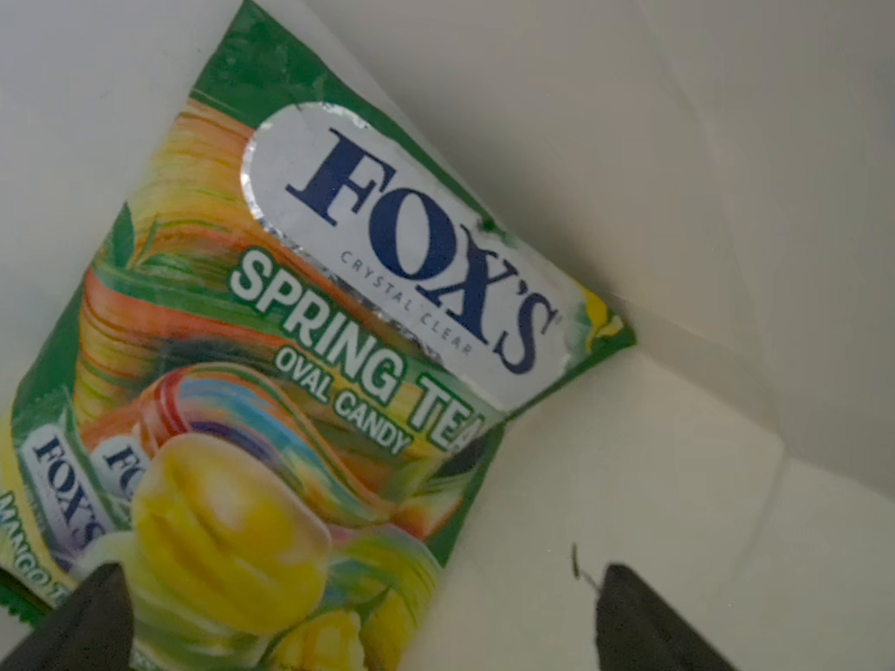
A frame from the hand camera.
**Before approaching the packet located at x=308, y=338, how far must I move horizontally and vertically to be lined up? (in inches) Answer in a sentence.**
The planar move that aligns the end effector with the packet is 0.4 inches to the left and 0.5 inches up.

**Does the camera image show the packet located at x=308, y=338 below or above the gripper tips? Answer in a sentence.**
The packet located at x=308, y=338 appears above the gripper tips in the camera image.

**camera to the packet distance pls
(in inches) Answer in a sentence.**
The camera sees the packet at a depth of 5.2 inches.

